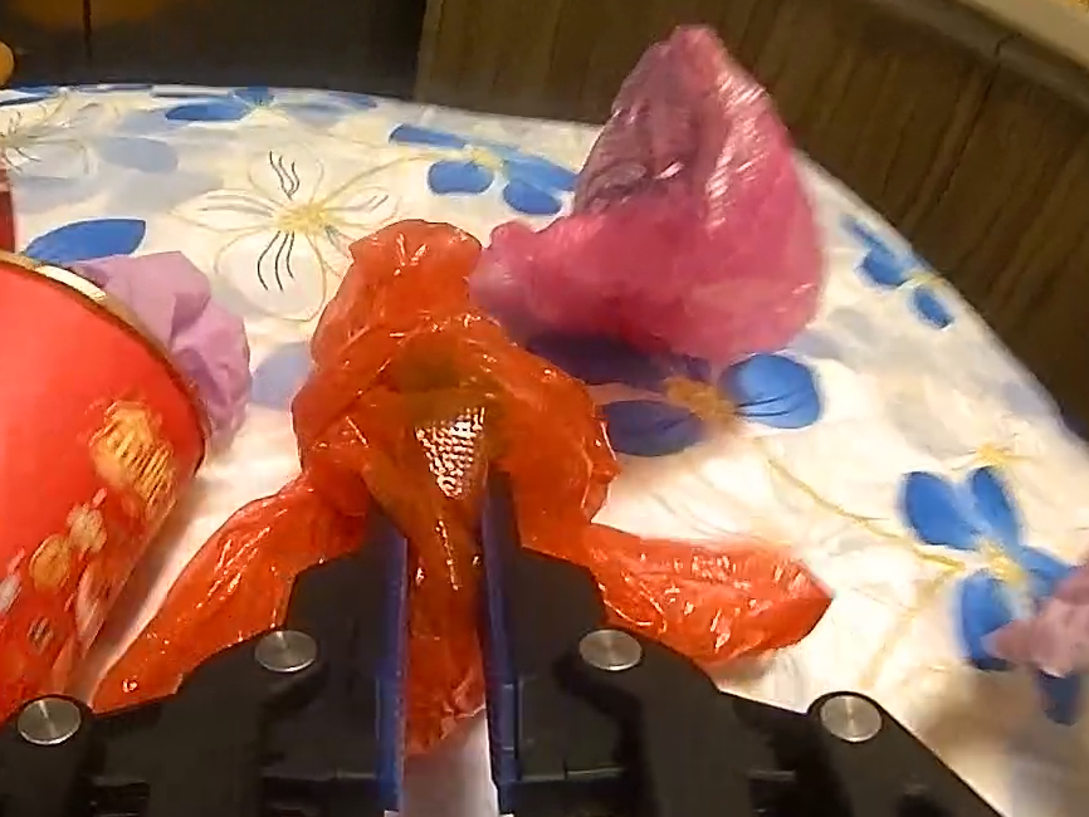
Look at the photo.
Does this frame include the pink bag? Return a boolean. true
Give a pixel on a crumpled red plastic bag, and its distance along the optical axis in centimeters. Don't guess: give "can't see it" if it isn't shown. (450, 361), 13.0 centimeters
